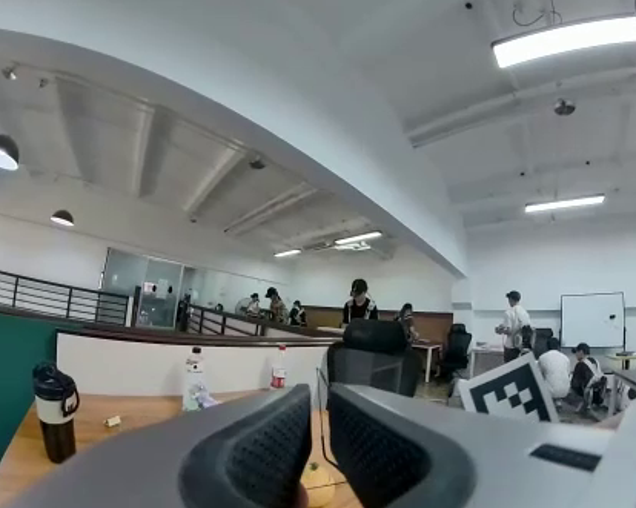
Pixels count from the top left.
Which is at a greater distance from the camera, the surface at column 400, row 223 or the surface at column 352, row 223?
the surface at column 352, row 223
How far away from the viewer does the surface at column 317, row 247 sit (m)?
5.32 meters
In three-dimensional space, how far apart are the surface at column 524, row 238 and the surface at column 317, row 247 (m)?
4.29 meters
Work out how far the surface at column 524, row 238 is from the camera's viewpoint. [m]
3.55 meters
